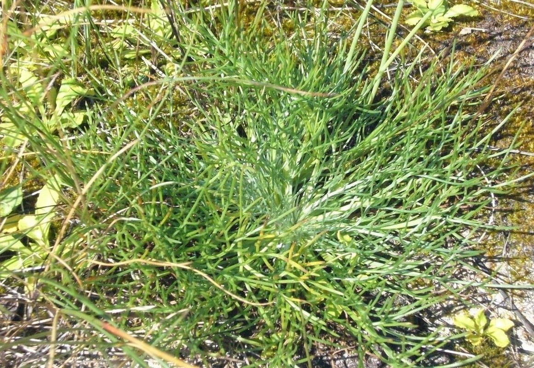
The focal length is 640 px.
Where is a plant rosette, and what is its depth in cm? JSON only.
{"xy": [484, 328], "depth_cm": 43.9}
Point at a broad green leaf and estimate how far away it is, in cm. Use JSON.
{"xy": [68, 94], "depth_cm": 48.2}
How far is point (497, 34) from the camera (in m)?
0.51
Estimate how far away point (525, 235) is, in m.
0.46
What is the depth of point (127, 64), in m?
0.50
